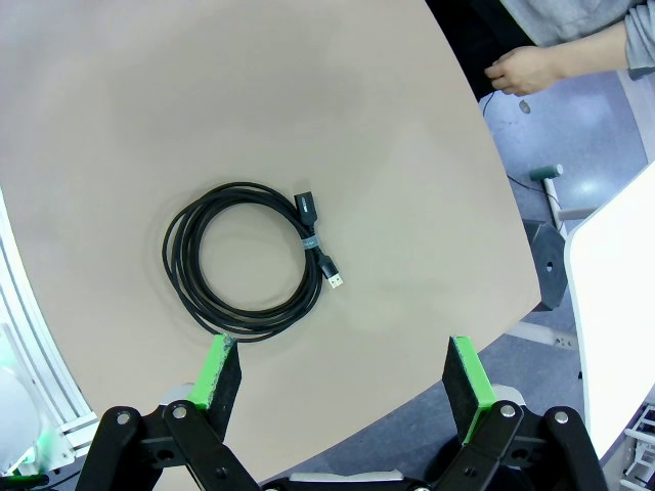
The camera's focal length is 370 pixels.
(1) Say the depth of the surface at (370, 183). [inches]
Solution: Estimated at 16.3 inches.
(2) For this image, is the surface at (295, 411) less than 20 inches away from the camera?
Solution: yes
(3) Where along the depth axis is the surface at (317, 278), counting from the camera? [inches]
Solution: The depth is 15.0 inches.
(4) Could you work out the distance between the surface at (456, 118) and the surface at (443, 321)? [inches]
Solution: That's roughly 10.5 inches.
